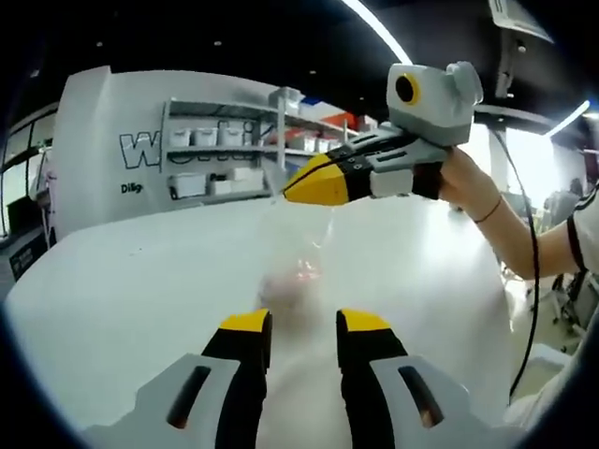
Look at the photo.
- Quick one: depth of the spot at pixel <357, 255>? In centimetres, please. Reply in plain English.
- Roughly 36.9 cm.
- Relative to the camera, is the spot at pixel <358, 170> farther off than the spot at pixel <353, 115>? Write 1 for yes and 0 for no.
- 0
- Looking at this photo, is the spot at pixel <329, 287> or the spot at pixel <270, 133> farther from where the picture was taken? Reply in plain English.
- The spot at pixel <270, 133>, I'd say.
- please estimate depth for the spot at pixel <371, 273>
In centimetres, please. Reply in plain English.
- The spot at pixel <371, 273> sits about 29.7 cm away.
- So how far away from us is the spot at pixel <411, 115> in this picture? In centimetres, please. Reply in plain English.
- Looks like 13.8 cm.
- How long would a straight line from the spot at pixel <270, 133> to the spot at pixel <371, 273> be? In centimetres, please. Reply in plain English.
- Best guess: 327.4 cm.
